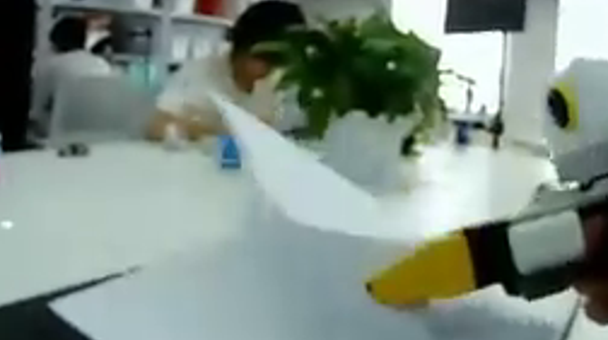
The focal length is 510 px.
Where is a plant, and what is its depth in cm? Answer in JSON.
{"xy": [343, 66], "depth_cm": 84.0}
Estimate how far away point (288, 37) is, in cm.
88.9
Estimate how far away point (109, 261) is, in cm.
40.8
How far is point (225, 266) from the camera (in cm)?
42.7
